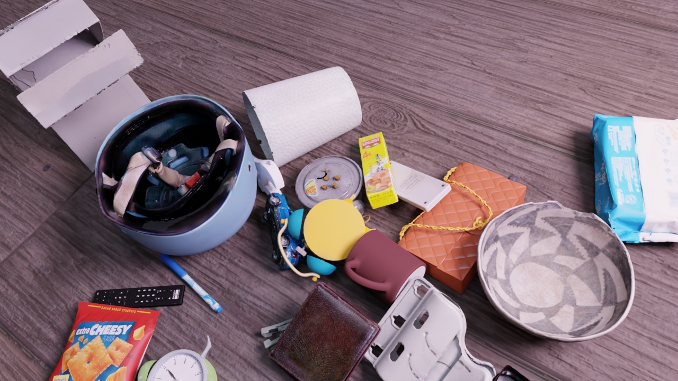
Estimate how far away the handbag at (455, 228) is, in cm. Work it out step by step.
Edge pixels: (494, 172), (426, 272)
Physical size ≈ 16.9 cm
Apparent size = sqrt((494 - 426)^2 + (272 - 172)^2) = 121 px
Focal length ≈ 490 px
Distance from the camera = focal length * physical size / apparent size = 490 * 16.9 / 121 = 68.4 cm
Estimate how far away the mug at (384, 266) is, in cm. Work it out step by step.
Edge pixels: (362, 235), (422, 276)
Physical size ≈ 9.5 cm
Apparent size = sqrt((422 - 362)^2 + (276 - 235)^2) = 73 px
Distance from the camera = focal length * physical size / apparent size = 490 * 9.5 / 73 = 63.8 cm
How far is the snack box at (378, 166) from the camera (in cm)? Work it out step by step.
Edge pixels: (368, 135), (384, 206)
Physical size ≈ 11.1 cm
Apparent size = sqrt((384 - 368)^2 + (206 - 135)^2) = 73 px
Distance from the camera = focal length * physical size / apparent size = 490 * 11.1 / 73 = 74.5 cm
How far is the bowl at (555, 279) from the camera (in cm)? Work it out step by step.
Edge pixels: (477, 272), (634, 273)
Physical size ≈ 19.4 cm
Apparent size = sqrt((634 - 477)^2 + (273 - 272)^2) = 157 px
Distance from the camera = focal length * physical size / apparent size = 490 * 19.4 / 157 = 60.5 cm
